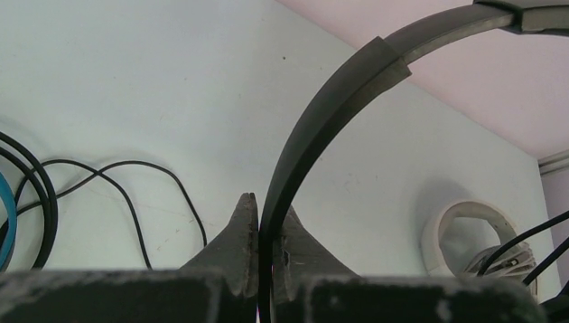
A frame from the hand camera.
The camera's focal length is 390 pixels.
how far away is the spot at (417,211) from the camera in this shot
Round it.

63 centimetres

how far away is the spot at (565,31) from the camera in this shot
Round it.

8 centimetres

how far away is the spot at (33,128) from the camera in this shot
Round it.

38 centimetres

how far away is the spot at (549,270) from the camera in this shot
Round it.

76 centimetres

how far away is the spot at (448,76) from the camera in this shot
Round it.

72 centimetres

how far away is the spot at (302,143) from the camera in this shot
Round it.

9 centimetres

